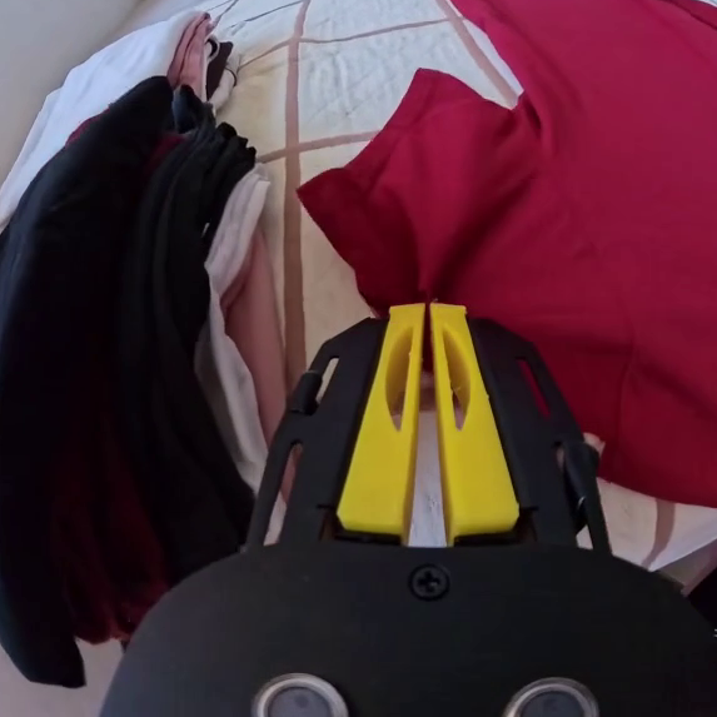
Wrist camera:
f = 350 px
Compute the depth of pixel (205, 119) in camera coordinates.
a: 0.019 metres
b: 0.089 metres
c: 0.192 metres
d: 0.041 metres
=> c
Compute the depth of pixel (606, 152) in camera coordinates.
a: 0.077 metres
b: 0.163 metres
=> b
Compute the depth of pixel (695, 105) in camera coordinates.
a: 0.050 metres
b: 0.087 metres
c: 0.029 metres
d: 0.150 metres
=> d
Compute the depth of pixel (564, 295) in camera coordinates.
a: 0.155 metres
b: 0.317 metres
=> a
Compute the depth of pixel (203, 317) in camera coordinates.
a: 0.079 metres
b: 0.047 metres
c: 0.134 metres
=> c
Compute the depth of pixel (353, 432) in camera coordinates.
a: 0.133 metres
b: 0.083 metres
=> b
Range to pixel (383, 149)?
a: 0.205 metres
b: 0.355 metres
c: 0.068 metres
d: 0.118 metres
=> a
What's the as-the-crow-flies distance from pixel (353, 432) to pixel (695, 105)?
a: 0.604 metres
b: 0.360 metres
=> b
